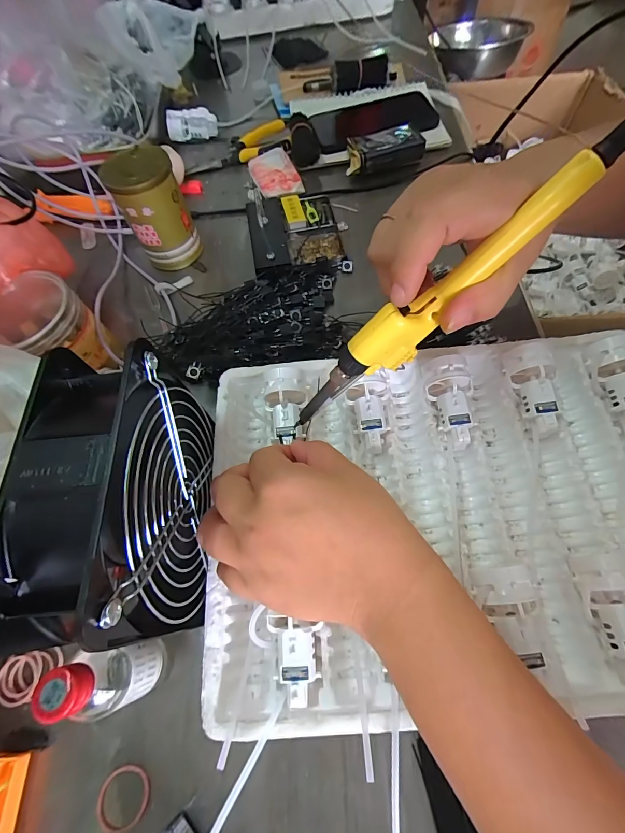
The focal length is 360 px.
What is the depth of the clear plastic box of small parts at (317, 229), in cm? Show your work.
Edges: (295, 195), (305, 263)
Physical size: about 8.0 cm
Apparent size = sqrt((305 - 295)^2 + (263 - 195)^2) = 69 px
Distance = focal length * physical size / apparent size = 360 * 8.0 / 69 = 41.7 cm
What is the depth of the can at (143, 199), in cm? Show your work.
Edges: (123, 150), (194, 263)
Physical size: about 14.2 cm
Apparent size = sqrt((194 - 123)^2 + (263 - 150)^2) = 133 px
Distance = focal length * physical size / apparent size = 360 * 14.2 / 133 = 38.4 cm
